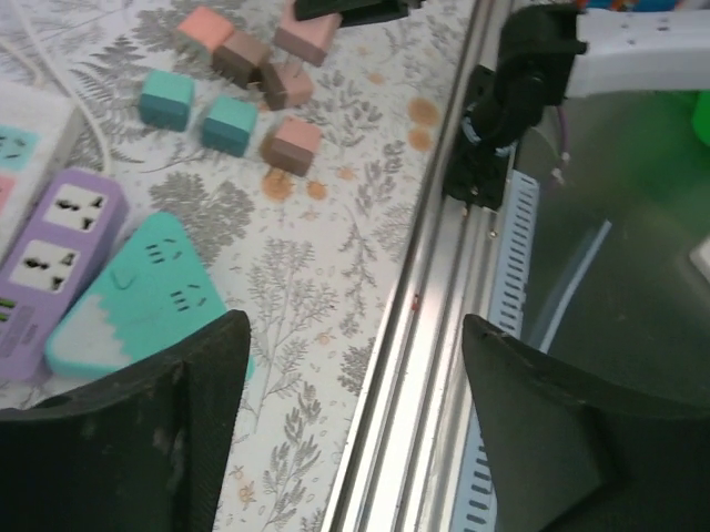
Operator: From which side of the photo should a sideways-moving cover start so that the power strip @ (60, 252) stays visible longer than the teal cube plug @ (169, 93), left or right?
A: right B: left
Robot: A
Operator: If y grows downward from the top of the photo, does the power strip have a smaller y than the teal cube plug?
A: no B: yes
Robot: A
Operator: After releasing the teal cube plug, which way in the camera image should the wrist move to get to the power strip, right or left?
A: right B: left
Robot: B
